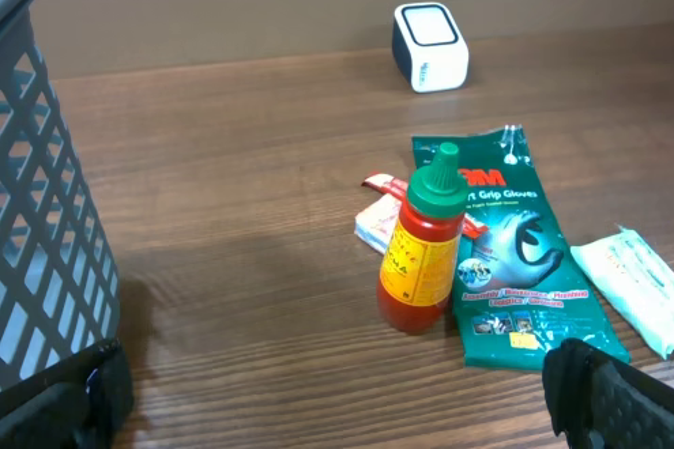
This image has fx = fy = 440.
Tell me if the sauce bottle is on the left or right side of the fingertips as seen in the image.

right

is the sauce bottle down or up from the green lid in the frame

down

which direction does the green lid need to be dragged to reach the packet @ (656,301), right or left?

right

